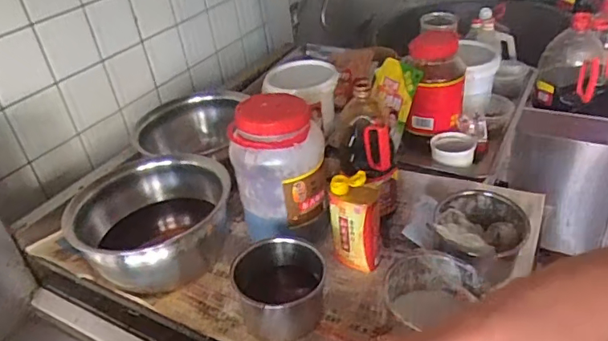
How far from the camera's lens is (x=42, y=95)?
1302mm

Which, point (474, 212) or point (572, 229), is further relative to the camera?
point (572, 229)

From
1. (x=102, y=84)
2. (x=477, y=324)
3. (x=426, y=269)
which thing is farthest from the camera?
(x=102, y=84)

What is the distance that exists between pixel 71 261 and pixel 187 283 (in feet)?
0.87

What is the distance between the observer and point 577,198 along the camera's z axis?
1.61 m

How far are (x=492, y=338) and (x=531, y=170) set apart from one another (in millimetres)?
1298

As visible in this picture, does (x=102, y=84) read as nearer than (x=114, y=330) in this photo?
No

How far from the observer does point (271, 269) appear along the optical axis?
887 mm

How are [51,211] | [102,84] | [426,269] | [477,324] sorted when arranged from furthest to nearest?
[102,84], [51,211], [426,269], [477,324]

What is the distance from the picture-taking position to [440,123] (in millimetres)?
1230

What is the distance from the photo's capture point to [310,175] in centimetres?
90.4

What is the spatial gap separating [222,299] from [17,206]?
2.323 ft

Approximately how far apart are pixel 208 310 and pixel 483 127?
0.76m

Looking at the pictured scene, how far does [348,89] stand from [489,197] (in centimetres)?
68.7

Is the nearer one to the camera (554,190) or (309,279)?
(309,279)

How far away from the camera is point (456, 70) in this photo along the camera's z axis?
1.15 m

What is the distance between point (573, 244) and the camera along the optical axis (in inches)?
65.32

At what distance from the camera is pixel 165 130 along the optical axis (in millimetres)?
1236

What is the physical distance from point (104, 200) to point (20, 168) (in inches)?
19.03

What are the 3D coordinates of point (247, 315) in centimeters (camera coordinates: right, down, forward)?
(-9.5, 24.6, 84.6)

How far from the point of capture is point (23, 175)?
1289 mm

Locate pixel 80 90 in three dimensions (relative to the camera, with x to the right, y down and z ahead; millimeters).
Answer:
(-624, -225, 1397)

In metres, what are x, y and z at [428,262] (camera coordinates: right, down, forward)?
(0.202, 0.150, 0.812)
